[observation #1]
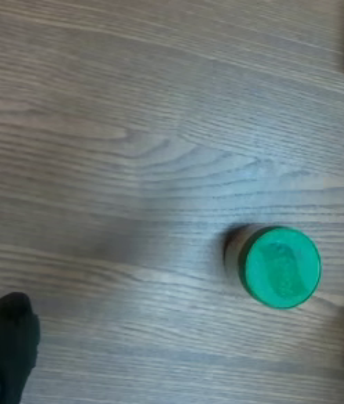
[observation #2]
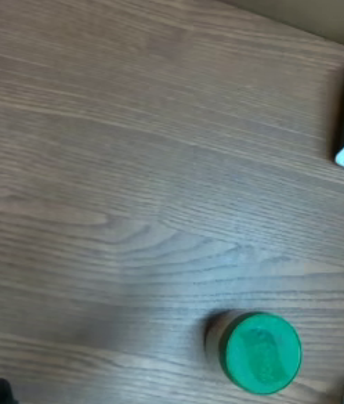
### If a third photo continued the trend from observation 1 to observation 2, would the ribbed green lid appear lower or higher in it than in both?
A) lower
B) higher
A)

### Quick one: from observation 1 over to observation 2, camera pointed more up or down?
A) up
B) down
A)

